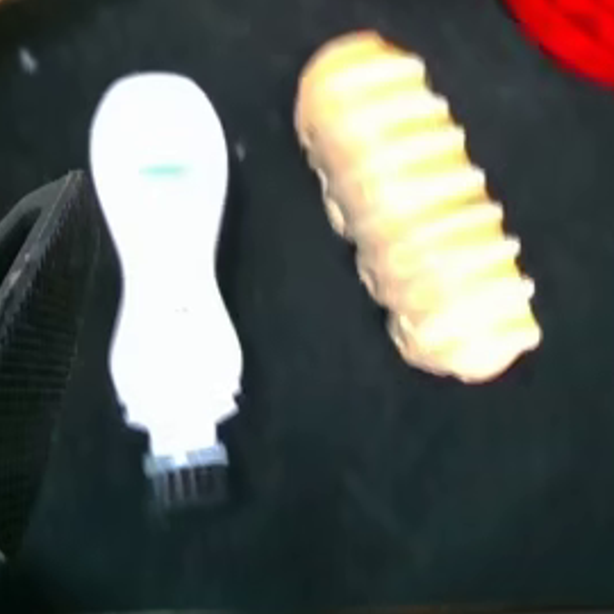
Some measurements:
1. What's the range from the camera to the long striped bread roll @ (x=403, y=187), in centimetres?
28.0cm
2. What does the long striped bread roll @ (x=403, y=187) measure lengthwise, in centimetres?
14.6cm
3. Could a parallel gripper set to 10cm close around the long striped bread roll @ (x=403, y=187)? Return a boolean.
true
